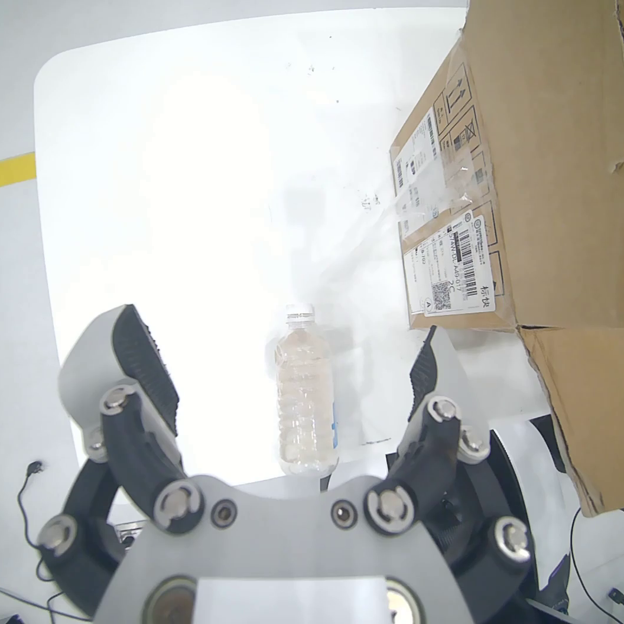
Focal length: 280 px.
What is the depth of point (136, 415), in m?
0.077
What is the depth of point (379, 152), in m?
0.357
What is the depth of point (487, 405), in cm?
35.6
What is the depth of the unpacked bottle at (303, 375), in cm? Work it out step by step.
Actual size ~ 16.8 cm
Opposite edges: (300, 305), (309, 474)
Apparent size = sqrt((309 - 300)**2 + (474 - 305)**2) = 169 px
Depth = focal length * actual size / apparent size = 280 * 16.8 / 169 = 27.8 cm
